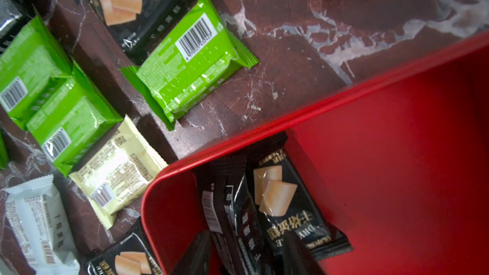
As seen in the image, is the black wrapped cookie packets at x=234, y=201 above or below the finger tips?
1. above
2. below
1
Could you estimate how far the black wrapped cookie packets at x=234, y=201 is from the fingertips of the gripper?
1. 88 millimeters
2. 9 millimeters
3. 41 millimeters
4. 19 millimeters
4
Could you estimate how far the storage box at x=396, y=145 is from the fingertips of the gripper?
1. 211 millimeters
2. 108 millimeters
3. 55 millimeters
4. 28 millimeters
2
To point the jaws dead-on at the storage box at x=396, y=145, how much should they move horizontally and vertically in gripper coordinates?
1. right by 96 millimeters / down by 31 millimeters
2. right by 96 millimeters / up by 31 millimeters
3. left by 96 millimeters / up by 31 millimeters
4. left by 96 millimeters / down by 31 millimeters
2
